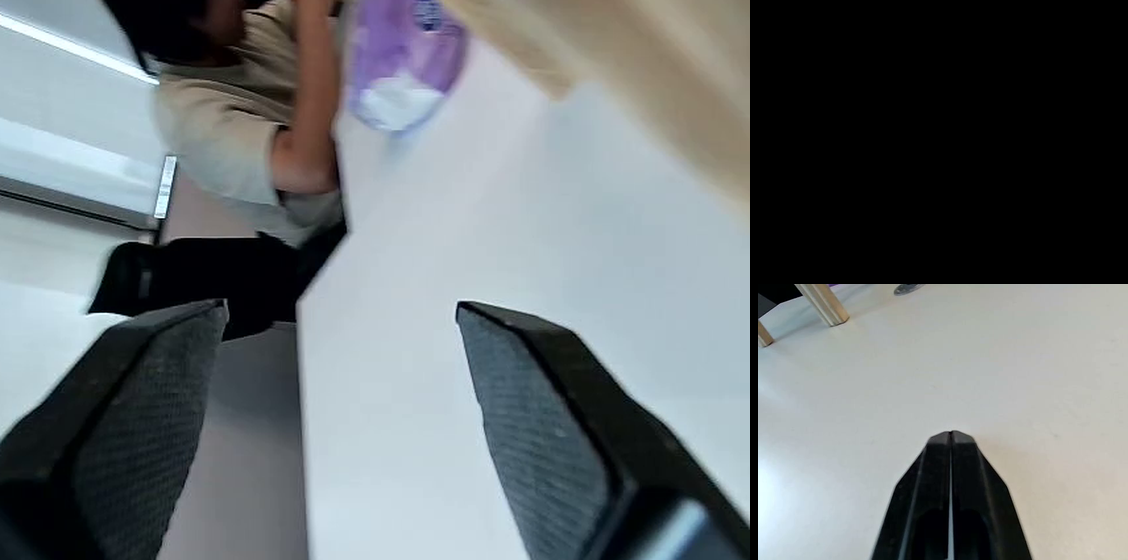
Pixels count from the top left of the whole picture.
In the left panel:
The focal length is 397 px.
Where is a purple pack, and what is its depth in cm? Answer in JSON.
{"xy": [401, 54], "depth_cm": 32.0}
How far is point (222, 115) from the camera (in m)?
0.636
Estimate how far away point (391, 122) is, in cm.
37.3
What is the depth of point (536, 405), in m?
0.064
